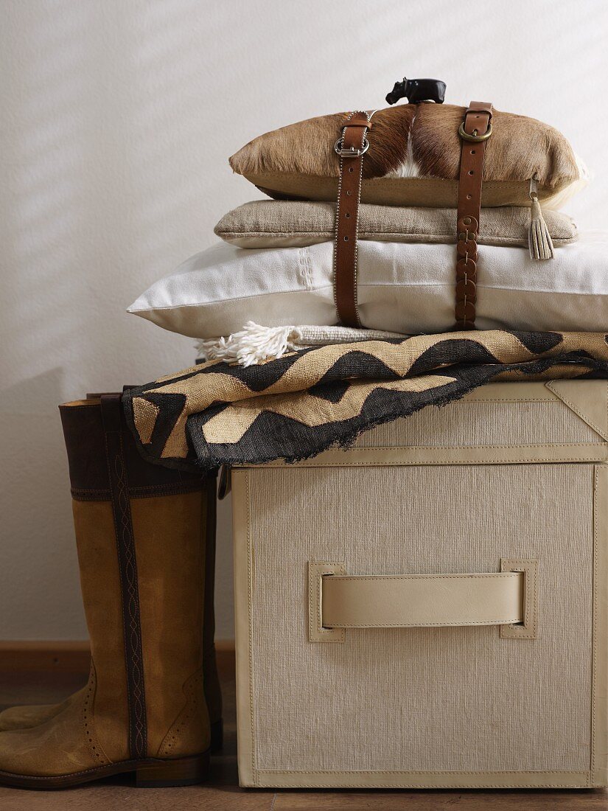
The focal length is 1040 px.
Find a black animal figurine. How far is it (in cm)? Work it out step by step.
Position in the image: (418, 91)
Opposite edges: (388, 94), (444, 89)
Span in the image = √((444 − 388)² + (94 − 89)²) = 56 px
True span ≈ 6.6 cm
Distance from the camera = focal length × true span ÷ span in the image = 1040 × 6.6 ÷ 56 = 122.6 cm
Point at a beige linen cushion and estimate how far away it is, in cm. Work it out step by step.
Position in the image: (378, 225)
Opposite edges: (217, 225), (575, 227)
Span in the image = √((575 − 217)² + (227 − 225)²) = 358 px
True span ≈ 40.2 cm
Distance from the camera = focal length × true span ÷ span in the image = 1040 × 40.2 ÷ 358 = 116.8 cm
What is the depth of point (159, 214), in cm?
154.7
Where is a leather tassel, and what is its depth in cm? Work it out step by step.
Position in the image: (538, 228)
Opposite edges: (533, 178), (542, 259)
Span in the image = √((542 − 533)² + (259 − 178)²) = 81 px
True span ≈ 8.9 cm
Distance from the camera = focal length × true span ÷ span in the image = 1040 × 8.9 ÷ 81 = 114.3 cm
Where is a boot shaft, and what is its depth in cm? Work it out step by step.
Position in the image: (138, 583)
Opposite edges: (112, 395), (161, 755)
Span in the image = √((161 − 112)² + (755 − 395)²) = 363 px
True span ≈ 42.0 cm
Distance from the camera = focal length × true span ÷ span in the image = 1040 × 42.0 ÷ 363 = 120.3 cm
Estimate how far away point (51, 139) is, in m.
1.537
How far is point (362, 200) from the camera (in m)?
1.187
